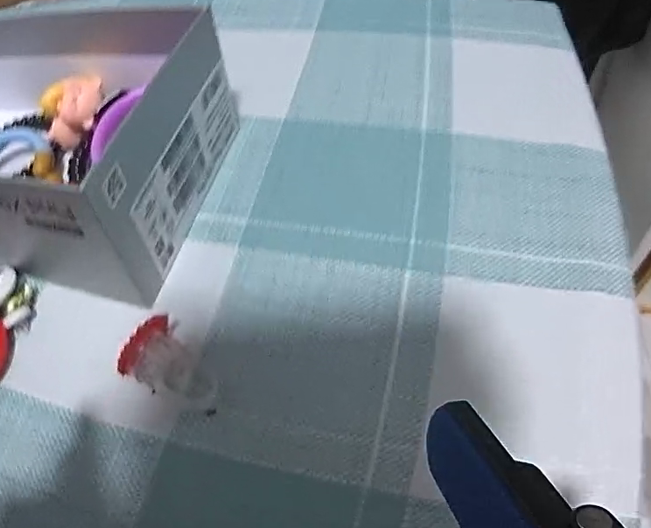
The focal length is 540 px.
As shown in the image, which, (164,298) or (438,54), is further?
(438,54)

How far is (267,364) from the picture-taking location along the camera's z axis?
0.548 feet

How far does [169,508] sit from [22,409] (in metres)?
0.064

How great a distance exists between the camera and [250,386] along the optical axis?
0.534 ft

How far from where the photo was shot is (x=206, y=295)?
18.3 cm

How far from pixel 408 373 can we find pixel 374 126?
11.1 centimetres

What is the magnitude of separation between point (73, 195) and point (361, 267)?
0.321ft

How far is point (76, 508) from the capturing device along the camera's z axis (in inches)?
5.49

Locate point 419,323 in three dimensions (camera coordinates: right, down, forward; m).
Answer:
(0.031, 0.019, 0.172)

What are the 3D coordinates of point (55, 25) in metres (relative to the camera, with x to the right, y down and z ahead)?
(-0.114, -0.106, 0.198)

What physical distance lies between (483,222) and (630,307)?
6.4cm

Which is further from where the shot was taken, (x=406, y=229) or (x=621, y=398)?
(x=406, y=229)

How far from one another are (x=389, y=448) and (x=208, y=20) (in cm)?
15.8

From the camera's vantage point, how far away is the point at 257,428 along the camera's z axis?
0.155 m

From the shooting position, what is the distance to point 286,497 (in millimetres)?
143

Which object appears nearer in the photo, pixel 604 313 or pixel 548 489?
pixel 548 489

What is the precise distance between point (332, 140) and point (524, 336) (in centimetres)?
11.2

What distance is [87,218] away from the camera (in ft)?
0.459

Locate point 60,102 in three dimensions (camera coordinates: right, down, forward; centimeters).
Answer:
(-11.4, -7.2, 20.8)

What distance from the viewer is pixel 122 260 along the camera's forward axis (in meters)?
0.155

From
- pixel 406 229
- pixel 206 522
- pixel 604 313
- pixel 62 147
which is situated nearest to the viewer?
pixel 206 522

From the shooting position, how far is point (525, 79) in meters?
0.238

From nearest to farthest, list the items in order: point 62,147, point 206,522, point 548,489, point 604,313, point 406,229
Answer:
1. point 548,489
2. point 206,522
3. point 604,313
4. point 406,229
5. point 62,147
